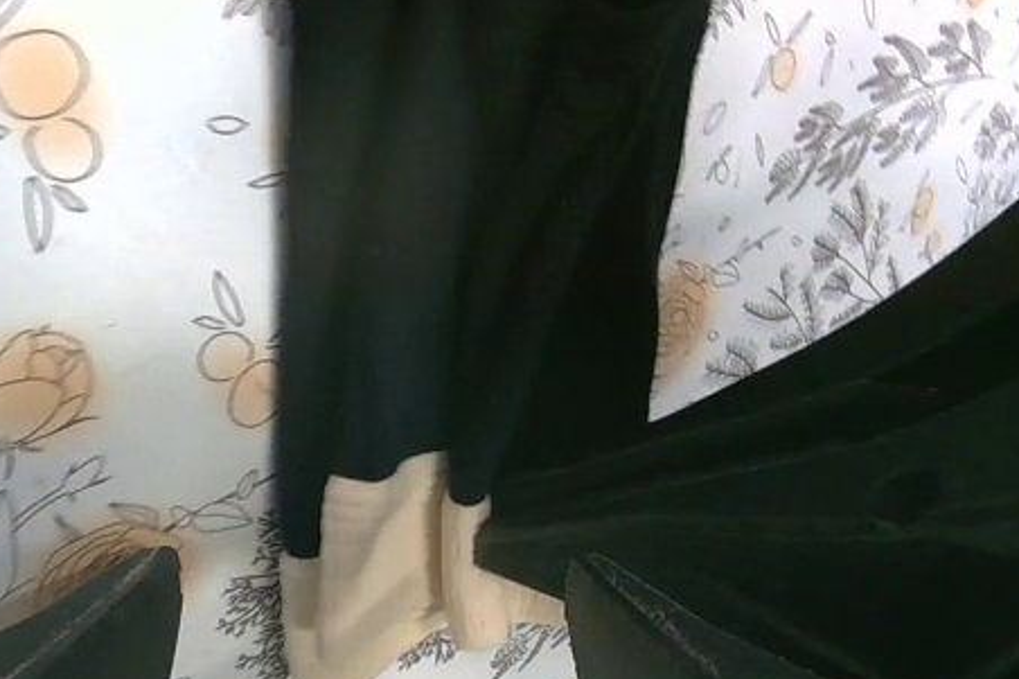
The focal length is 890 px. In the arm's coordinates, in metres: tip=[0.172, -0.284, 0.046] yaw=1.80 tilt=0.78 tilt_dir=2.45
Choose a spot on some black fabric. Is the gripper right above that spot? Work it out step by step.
Black fabric: pixel (494, 68)
Where the gripper would land: (298, 522)
Error right in the picture ≈ 0.038 m
Error up in the picture ≈ 0.077 m
Picture right, in the arm's axes = (cos(yaw), sin(yaw)) = (cos(1.80), sin(1.80)) = (-0.227, 0.974)
Picture up, in the arm's axes = (-sin(yaw), cos(yaw)) = (-0.974, -0.227)
Move = error right × picture right + error up × picture up = 0.038 × (-0.227, 0.974) + 0.077 × (-0.974, -0.227) = (-0.084, 0.020) m
New position = tip + move = (0.172, -0.284) + (-0.084, 0.020) = (0.088, -0.264) m
Length of the move = √((-0.084)² + 0.020²) = 0.086 m
Lined up (within 0.02 m)? 0.086 ≥ 0.02, so no
